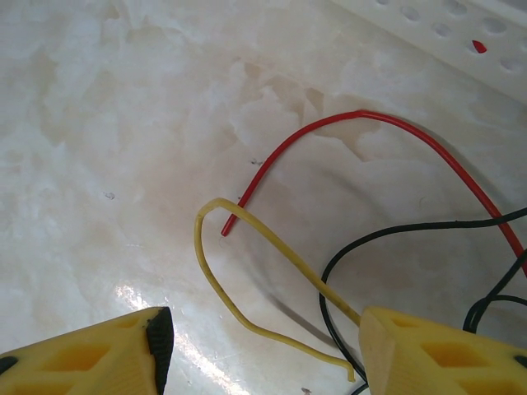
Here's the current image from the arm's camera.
* **the white basket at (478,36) L-R distance from jaws:** Right 3.2in.
* **approach-axis distance from the jaw tips to the white basket:** 2.7in.
* **gripper-frame vertical shift to the white basket:** Up 3.0in.
